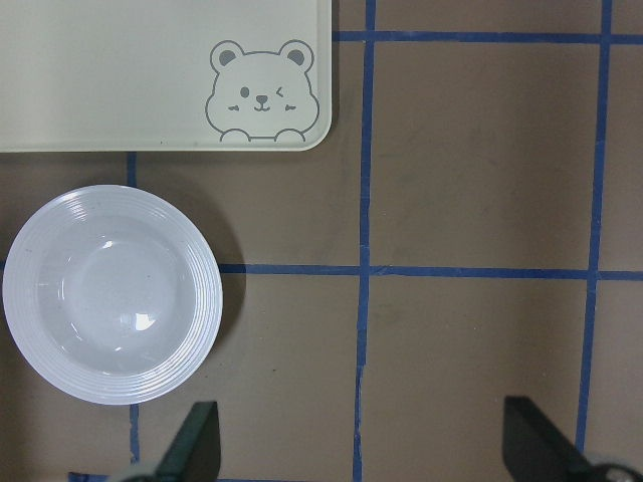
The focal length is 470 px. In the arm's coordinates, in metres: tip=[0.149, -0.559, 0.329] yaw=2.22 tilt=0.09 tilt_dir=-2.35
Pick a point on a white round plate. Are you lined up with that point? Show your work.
White round plate: at (113, 296)
Going straight down, the gripper lands at: (342, 292)
Gap right in the image ≈ -0.242 m
Gap up in the image ≈ 0.000 m
Image right, in the arm's axes = (cos(yaw), sin(yaw)) = (cos(2.22), sin(2.22)) = (-0.605, 0.797)
Image up, in the arm's axes = (-sin(yaw), cos(yaw)) = (-0.797, -0.605)
Move = gap right × image right + gap up × image up = -0.242 × (-0.605, 0.797) + 0.000 × (-0.797, -0.605) = (0.146, -0.193) m
Goal = tip + move = (0.149, -0.559) + (0.146, -0.193) = (0.295, -0.752) m
Length of the move = √(0.146² + (-0.193)²) = 0.242 m
Lined up (within 0.02 m)? 0.242 ≥ 0.02, so no
